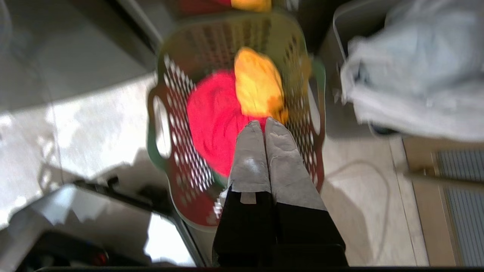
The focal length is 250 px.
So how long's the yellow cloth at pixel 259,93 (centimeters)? It measures roughly 16.0 centimeters.
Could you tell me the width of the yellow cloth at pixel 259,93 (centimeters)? It measures about 11.3 centimeters.
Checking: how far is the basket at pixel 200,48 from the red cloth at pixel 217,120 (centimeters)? The distance is about 16.2 centimeters.
